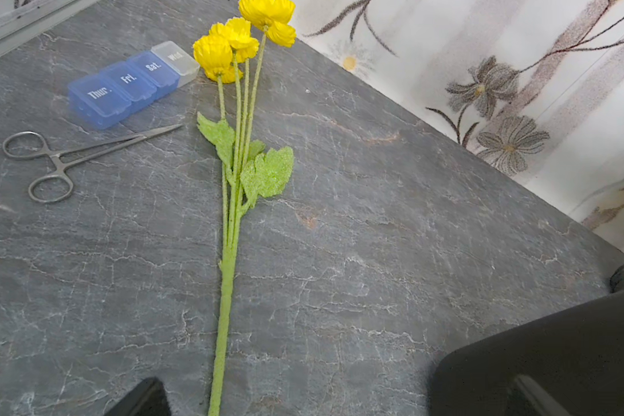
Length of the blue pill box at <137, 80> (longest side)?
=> Approximately 4.5 inches
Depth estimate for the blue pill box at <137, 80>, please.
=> Approximately 12.9 inches
